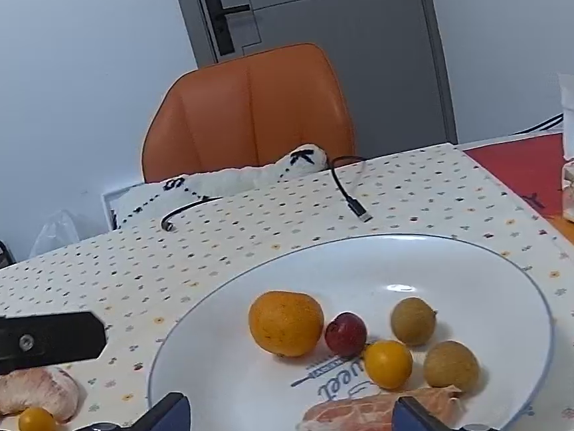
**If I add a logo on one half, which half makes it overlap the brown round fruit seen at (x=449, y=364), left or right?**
right

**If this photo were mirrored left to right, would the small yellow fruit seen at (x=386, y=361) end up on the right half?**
no

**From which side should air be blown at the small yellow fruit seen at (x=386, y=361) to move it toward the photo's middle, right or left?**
right

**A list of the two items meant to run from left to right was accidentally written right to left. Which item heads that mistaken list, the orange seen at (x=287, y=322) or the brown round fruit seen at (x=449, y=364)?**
the brown round fruit

